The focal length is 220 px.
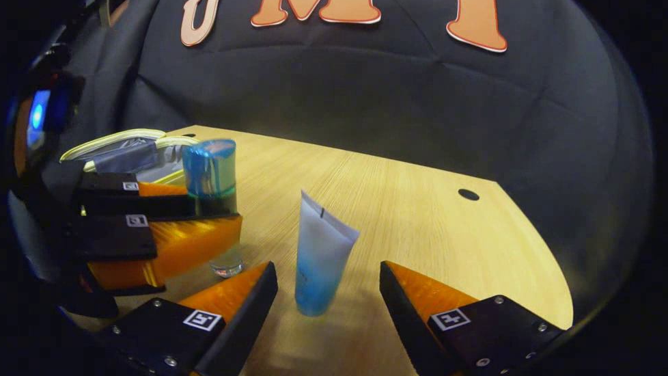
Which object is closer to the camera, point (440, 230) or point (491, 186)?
point (440, 230)

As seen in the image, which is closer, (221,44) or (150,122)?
(221,44)

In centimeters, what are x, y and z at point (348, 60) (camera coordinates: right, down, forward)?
(3.7, -33.7, 43.8)

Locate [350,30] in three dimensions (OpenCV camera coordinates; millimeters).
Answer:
(41, -409, 385)

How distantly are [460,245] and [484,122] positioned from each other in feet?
1.16

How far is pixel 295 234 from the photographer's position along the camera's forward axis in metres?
0.28

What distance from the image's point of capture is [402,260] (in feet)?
0.82

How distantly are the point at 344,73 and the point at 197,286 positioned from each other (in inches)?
21.26

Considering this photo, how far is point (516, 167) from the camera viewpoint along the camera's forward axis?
442mm

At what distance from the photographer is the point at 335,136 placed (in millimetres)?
584

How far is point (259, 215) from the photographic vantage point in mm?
303

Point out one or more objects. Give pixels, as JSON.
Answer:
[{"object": "tube", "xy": [320, 256]}]

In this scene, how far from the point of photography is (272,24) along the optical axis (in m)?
0.41

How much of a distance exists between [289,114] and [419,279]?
0.58m

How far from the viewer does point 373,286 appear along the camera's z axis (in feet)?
0.68

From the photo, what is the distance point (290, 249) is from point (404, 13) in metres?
0.56

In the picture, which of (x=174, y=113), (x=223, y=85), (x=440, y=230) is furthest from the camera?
(x=174, y=113)

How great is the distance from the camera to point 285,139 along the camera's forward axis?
2.102 feet
